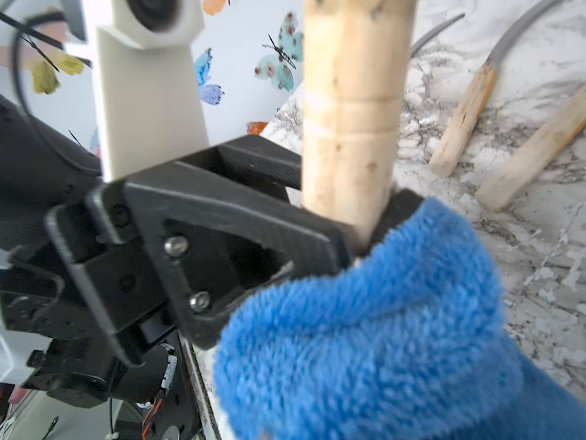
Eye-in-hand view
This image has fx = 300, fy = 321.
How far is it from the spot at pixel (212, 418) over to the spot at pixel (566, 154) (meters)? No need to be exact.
0.41
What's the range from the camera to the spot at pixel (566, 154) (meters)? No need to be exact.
0.24
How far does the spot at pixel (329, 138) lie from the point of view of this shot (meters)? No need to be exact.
0.06
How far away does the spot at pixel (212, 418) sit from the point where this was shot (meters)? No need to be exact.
0.33
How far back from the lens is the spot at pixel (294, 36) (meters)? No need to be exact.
0.63
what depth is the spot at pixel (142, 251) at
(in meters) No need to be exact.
0.10
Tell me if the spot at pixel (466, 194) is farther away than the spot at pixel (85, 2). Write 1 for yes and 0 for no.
1
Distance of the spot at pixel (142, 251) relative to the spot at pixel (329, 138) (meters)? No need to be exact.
0.07
